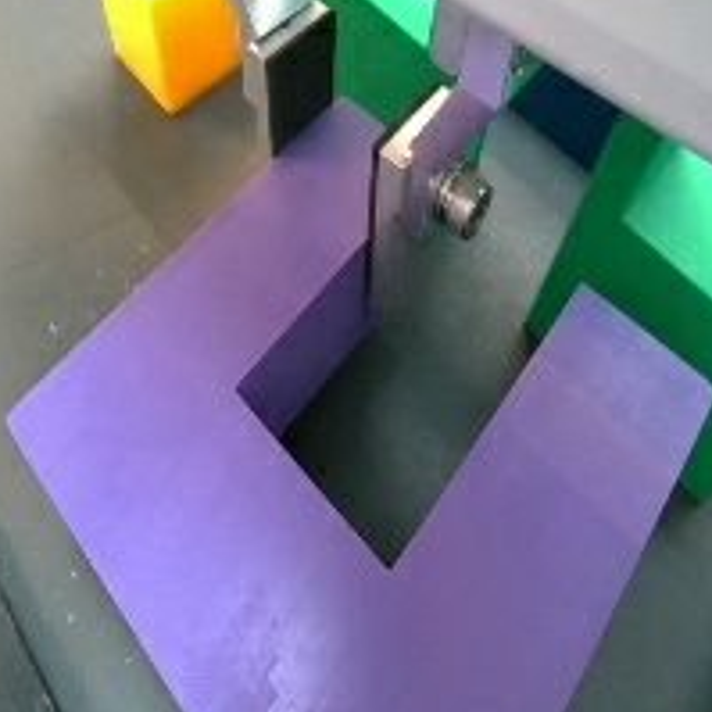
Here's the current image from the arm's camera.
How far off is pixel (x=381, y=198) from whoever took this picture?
Maybe 0.124 meters.
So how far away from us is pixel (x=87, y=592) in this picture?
Approximately 0.133 meters.
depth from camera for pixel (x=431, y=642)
Pixel (x=431, y=642) sits about 0.099 meters away.
